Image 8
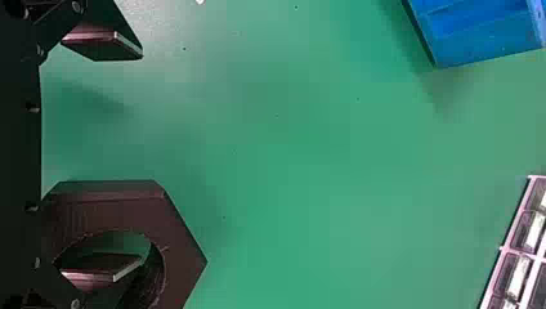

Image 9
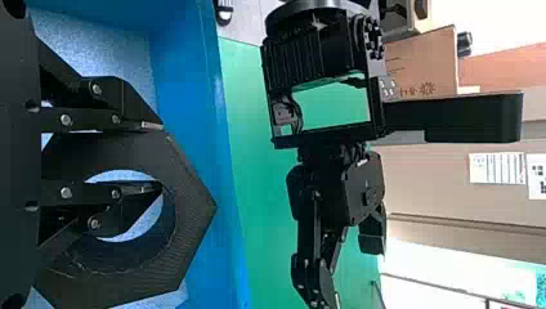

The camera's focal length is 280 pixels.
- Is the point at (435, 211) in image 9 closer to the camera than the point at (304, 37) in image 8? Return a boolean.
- false
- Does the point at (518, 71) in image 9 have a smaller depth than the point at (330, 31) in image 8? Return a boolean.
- false
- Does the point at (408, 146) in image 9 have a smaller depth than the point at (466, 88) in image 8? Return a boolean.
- false
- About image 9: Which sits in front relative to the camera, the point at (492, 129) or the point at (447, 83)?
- the point at (492, 129)
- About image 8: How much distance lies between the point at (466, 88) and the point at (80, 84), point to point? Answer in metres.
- about 0.457 m
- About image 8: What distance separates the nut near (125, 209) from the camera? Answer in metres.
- about 0.134 m
